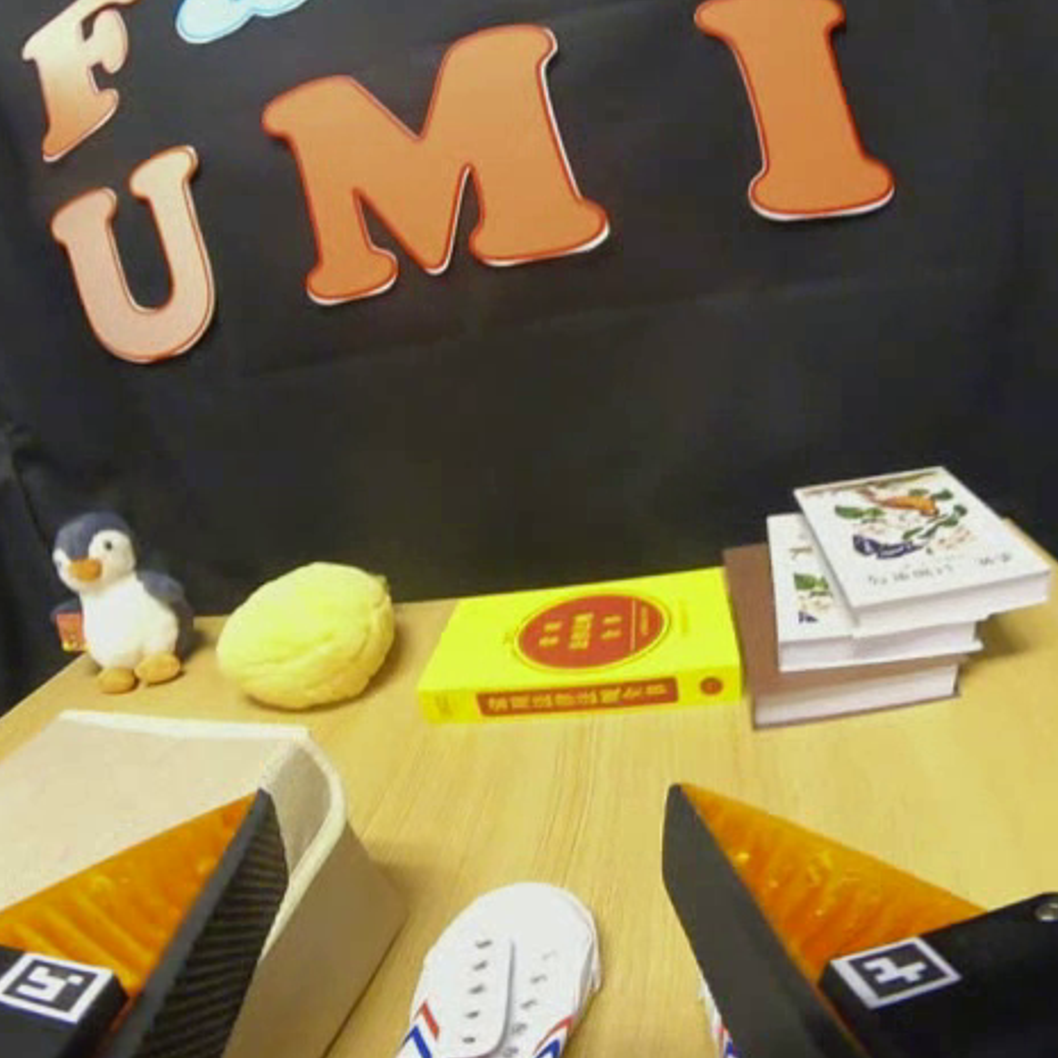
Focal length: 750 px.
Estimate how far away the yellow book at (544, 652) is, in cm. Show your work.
Actual size ≈ 25.6 cm
Endpoints: (423, 666), (733, 632)
Apparent size = √((733 - 423)² + (666 - 632)²) = 312 px
Distance = focal length · actual size / apparent size = 750 · 25.6 / 312 = 61.5 cm
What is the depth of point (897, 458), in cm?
72.4
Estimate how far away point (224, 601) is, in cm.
105.6
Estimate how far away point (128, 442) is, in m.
1.008
